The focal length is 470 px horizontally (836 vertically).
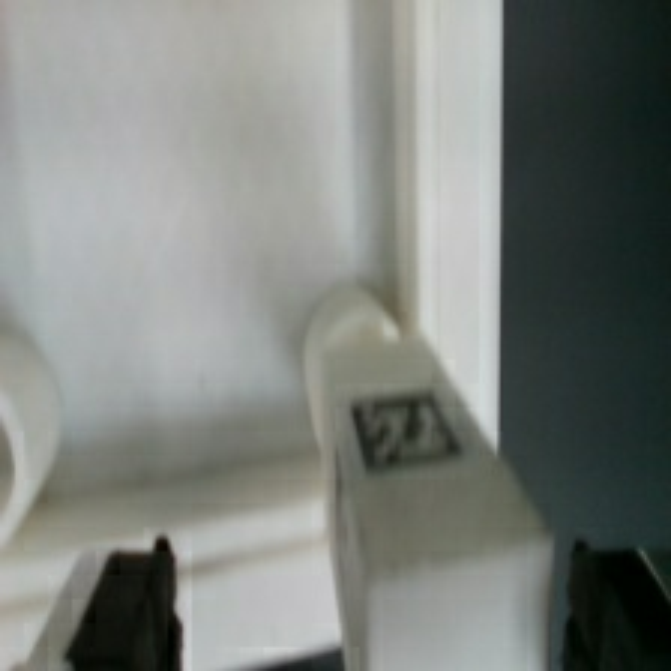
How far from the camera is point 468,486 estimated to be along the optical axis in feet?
0.30

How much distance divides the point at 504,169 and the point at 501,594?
0.12 metres

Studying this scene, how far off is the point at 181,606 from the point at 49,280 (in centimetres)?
7.4

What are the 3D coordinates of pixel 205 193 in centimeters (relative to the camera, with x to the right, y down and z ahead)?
(-4.6, -2.6, 16.1)

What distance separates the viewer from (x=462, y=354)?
15.6 cm

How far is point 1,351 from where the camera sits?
0.483 ft

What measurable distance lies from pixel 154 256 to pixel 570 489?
174mm

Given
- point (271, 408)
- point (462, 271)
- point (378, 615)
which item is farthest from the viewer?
point (271, 408)

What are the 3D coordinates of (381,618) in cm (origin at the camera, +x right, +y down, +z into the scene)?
(0.7, 2.6, 7.7)

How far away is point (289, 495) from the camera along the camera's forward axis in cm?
16.0

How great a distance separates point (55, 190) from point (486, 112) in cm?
13.8

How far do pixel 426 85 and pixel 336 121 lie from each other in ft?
0.12

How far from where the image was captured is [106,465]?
16.5cm

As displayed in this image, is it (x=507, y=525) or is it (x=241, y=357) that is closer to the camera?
(x=507, y=525)

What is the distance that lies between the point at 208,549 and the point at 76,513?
51 mm

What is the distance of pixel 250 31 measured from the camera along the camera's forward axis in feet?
0.52

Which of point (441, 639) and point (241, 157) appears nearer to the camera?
point (441, 639)

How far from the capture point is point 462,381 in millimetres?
157

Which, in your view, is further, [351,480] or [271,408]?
[271,408]

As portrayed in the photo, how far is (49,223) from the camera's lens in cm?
15.3

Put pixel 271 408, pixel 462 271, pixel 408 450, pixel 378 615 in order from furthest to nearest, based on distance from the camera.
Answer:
pixel 271 408 → pixel 462 271 → pixel 408 450 → pixel 378 615

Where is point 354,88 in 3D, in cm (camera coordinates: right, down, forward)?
(0.5, -4.8, 16.5)

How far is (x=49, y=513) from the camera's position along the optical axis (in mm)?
161
